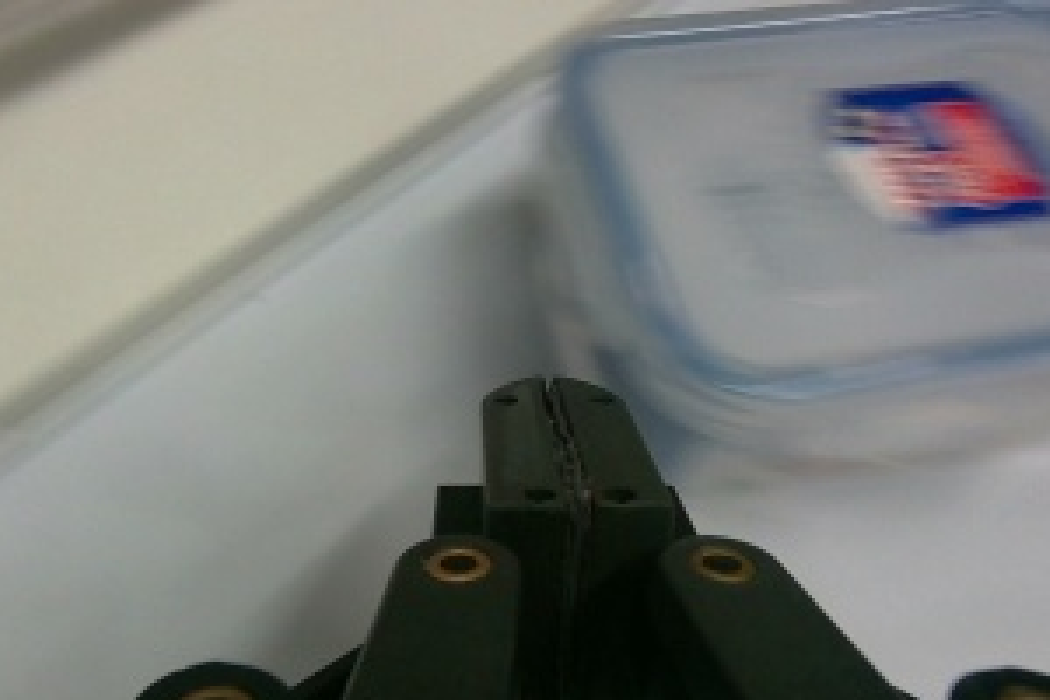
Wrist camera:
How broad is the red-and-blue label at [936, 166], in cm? Around 3.6 centimetres, I'd say.
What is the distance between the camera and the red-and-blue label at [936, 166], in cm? About 13.3 centimetres from the camera.
